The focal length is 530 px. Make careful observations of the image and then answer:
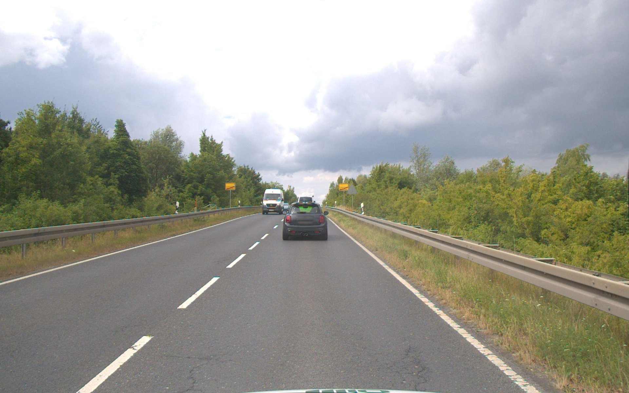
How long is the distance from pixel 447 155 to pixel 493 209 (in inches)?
1450

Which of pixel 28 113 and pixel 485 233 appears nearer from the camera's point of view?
pixel 485 233

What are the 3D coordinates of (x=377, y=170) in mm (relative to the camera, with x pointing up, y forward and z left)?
(2547, 60858, -6618)

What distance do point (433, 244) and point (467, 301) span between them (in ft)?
13.2

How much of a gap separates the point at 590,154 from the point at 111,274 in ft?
159

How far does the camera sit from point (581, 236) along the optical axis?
10.6 m

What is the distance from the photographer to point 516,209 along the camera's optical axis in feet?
45.4

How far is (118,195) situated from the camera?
28.0m

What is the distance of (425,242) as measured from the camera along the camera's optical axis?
12.4 metres

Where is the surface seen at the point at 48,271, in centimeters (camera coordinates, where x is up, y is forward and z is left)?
(-154, 1093, 559)

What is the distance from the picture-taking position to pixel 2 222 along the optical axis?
54.4 feet

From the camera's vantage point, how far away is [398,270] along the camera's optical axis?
11.5 meters

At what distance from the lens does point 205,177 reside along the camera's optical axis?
182 feet

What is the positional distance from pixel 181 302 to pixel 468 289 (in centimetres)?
434

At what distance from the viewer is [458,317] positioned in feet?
22.7

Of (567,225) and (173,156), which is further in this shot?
(173,156)

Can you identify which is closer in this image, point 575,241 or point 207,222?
point 575,241

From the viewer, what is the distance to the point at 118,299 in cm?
805

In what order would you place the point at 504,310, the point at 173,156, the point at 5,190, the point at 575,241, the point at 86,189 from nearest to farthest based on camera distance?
the point at 504,310
the point at 575,241
the point at 5,190
the point at 86,189
the point at 173,156

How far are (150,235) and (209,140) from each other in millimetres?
43632

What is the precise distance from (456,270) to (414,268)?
6.27 ft

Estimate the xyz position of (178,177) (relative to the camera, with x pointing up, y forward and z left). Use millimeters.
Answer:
(1748, 60692, 16258)

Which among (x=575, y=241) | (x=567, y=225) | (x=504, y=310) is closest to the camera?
(x=504, y=310)
